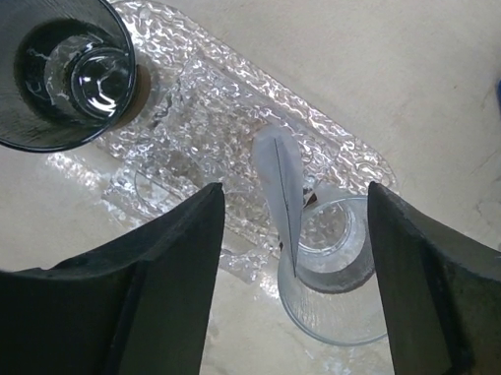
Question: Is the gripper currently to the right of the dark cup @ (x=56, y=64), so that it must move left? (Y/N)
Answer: Y.

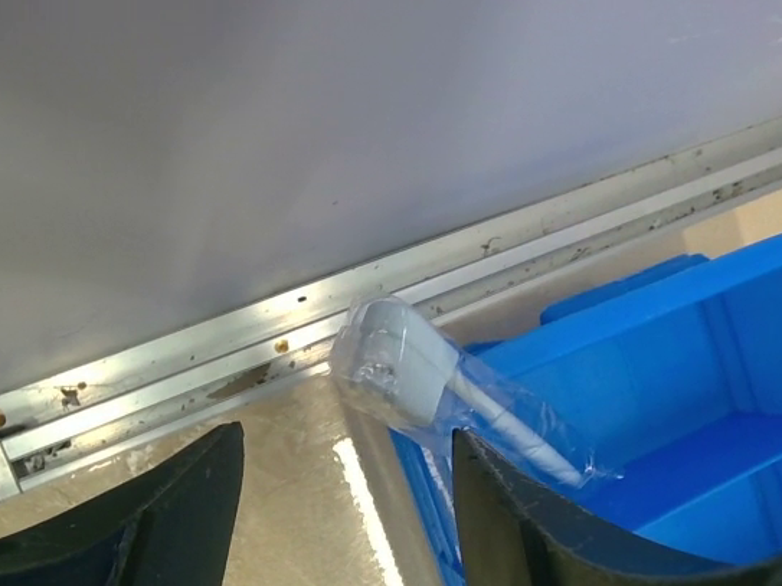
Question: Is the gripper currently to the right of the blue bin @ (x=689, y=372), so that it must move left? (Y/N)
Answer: N.

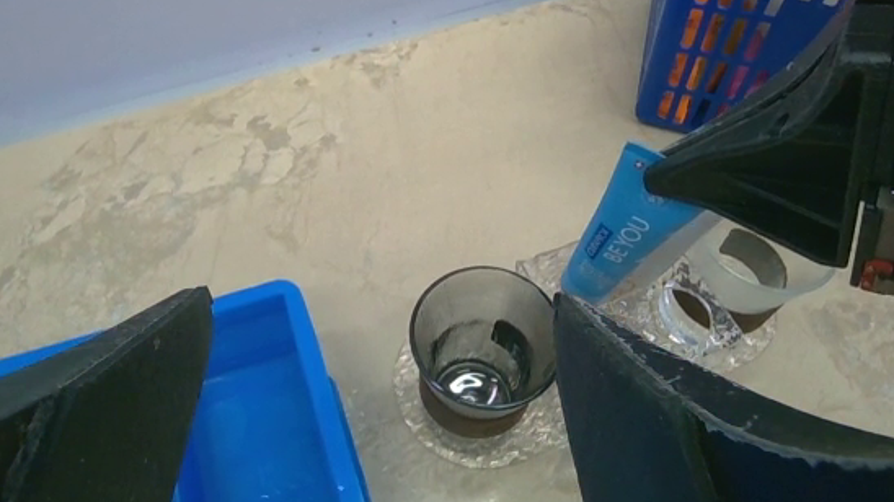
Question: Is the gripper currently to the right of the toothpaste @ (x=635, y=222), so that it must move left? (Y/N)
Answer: N.

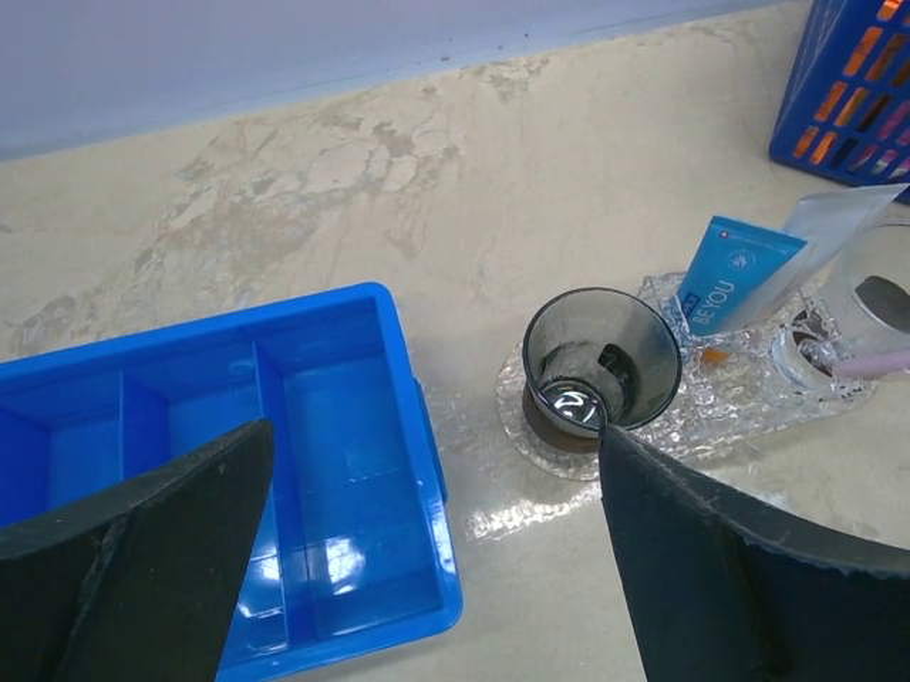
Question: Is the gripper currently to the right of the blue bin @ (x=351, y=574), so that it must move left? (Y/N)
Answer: Y.

